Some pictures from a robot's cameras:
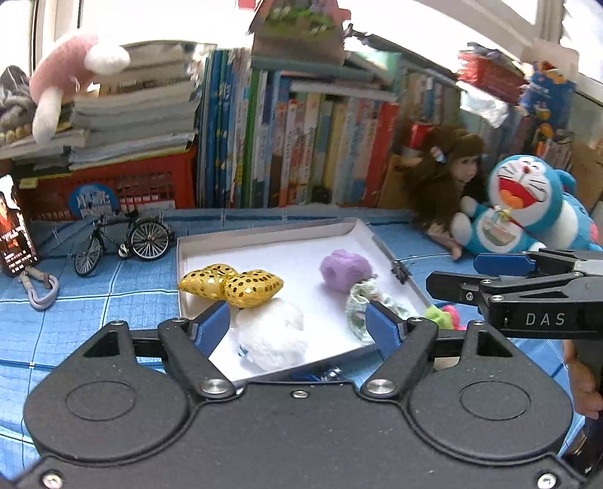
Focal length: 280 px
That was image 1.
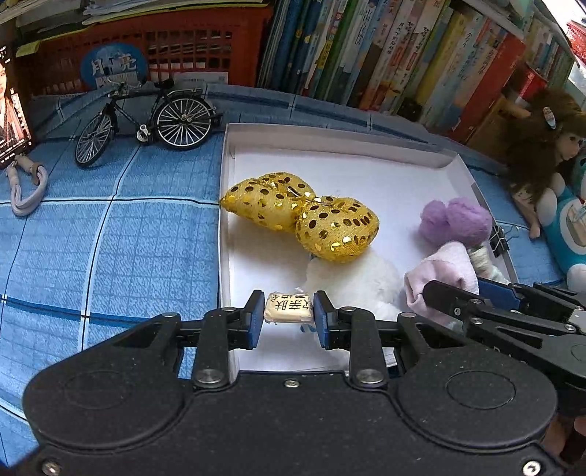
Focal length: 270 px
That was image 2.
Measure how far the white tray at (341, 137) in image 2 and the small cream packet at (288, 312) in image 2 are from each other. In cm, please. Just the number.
21.0
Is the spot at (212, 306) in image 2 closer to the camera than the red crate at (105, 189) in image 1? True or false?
true
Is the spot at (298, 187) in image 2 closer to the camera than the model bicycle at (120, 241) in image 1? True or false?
true
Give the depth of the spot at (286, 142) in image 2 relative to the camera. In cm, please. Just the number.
27.5
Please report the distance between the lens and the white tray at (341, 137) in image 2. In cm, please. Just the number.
28.0
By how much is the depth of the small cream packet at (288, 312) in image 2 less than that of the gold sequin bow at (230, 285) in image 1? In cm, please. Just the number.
15.2
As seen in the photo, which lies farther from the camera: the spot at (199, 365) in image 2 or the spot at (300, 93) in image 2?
spot at (300, 93) in image 2
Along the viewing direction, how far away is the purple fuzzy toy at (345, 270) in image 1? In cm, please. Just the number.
33.4
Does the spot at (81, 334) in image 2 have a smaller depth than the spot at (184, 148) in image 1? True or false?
true
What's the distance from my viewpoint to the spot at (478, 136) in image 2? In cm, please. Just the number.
37.6
